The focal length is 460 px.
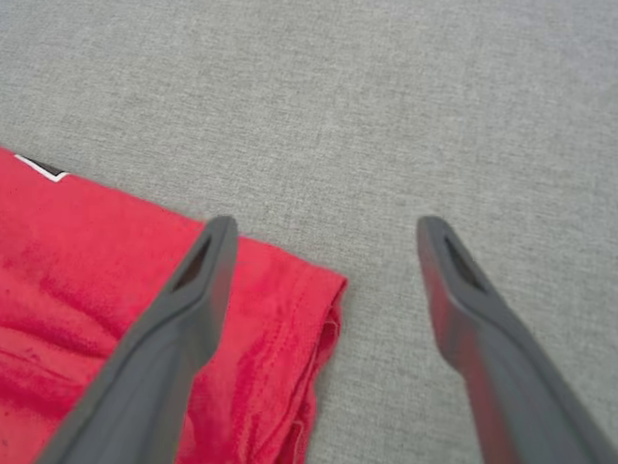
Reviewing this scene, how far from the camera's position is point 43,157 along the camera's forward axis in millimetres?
244

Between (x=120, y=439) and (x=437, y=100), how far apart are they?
0.682 ft

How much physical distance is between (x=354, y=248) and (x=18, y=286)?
0.154m

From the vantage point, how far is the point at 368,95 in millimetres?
231

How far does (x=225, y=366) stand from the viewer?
184mm

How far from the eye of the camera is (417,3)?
250 mm

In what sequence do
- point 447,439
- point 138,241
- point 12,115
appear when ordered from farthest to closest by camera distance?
1. point 12,115
2. point 138,241
3. point 447,439

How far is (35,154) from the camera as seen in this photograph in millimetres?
245

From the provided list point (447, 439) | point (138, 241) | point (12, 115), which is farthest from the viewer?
point (12, 115)

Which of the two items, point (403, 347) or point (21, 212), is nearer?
point (403, 347)

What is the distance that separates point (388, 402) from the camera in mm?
186

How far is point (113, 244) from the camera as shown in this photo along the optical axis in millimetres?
215

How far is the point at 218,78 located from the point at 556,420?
0.753 feet

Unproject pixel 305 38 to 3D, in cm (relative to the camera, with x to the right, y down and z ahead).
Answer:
(-0.2, -10.7, 24.9)

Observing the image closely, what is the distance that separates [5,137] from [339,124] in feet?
0.606

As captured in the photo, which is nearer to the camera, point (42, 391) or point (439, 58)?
point (42, 391)

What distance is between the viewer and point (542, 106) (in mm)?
218

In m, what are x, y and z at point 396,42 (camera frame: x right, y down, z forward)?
(0.047, -0.102, 0.241)

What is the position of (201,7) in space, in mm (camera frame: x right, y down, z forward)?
(-65, -135, 269)

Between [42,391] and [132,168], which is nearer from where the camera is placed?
[42,391]

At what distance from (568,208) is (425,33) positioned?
0.118 metres

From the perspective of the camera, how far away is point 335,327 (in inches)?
7.57

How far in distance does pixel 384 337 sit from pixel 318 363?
30 mm
